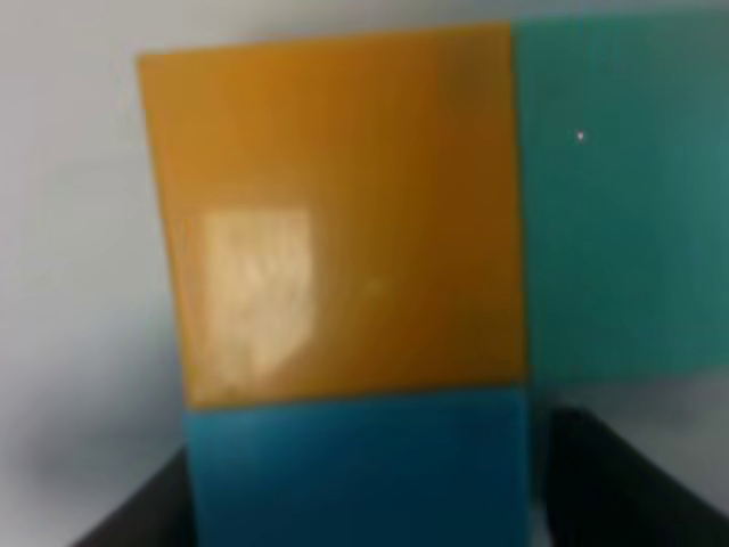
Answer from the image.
<question>I want to know how far pixel (303, 133) is from the camera. [m]</question>
<answer>0.084 m</answer>
<question>Could you estimate how far the blue cube at (359, 467) is from the camera, in m?</question>
<answer>0.093 m</answer>
<question>Which one's further back, the orange cube at (342, 204) or pixel (597, 407)?</question>
<answer>Pixel (597, 407)</answer>
<question>What's the z-distance of the teal cube at (621, 194) from the camera, in m?</question>
<answer>0.091 m</answer>
